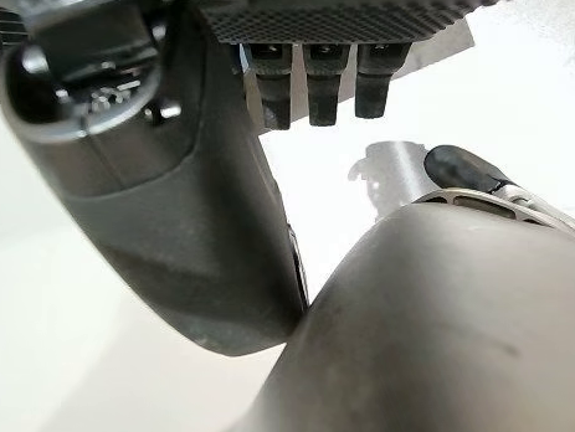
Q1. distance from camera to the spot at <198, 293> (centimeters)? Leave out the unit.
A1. 7.1

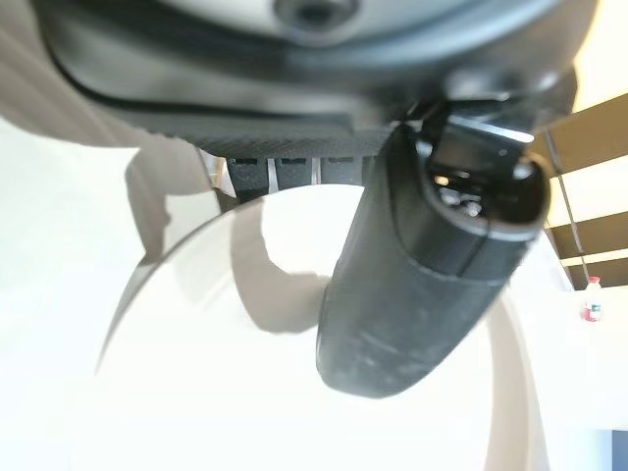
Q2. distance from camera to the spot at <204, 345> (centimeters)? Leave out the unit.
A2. 11.3

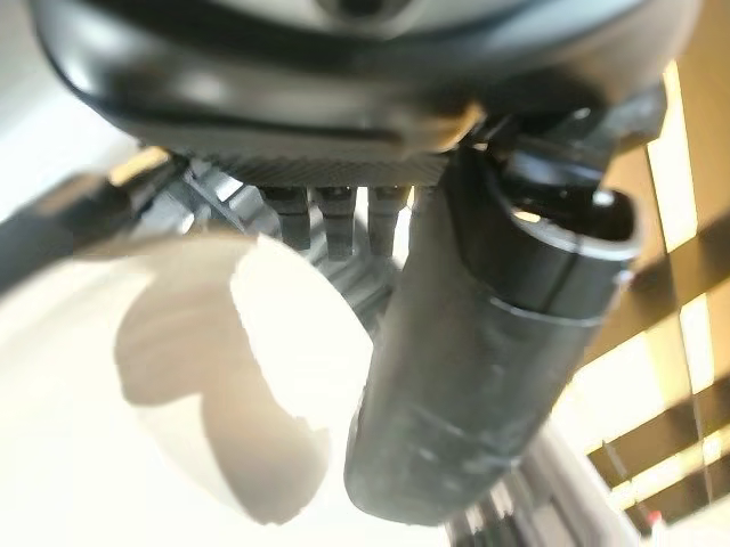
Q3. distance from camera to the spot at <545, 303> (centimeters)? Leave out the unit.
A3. 4.9

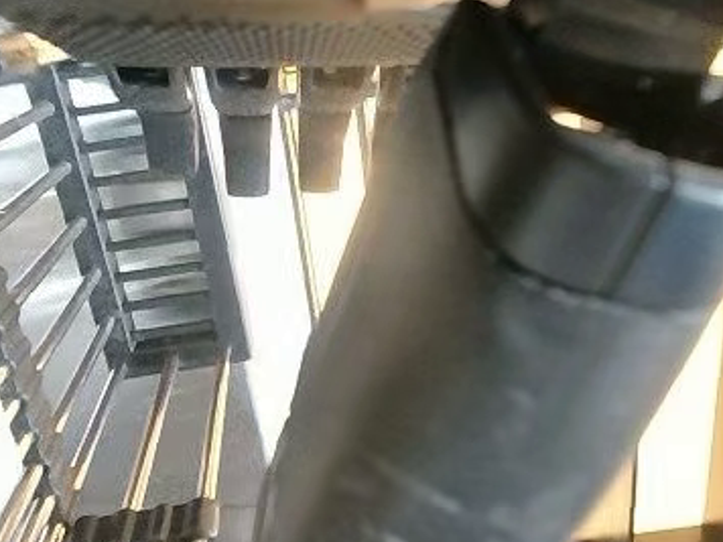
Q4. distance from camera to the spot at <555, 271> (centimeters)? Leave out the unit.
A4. 5.1

